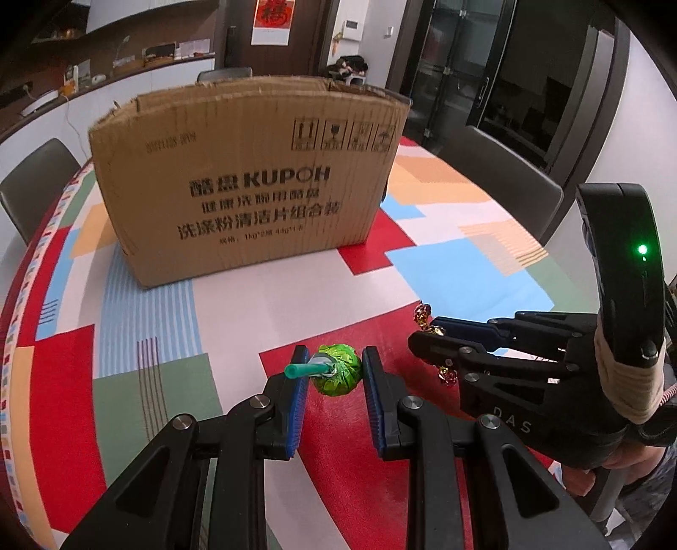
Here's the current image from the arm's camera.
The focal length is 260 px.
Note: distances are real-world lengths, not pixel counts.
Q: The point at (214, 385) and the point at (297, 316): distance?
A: 0.084 metres
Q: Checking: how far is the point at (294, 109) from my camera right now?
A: 0.132 metres
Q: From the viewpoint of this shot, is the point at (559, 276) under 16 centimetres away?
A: no
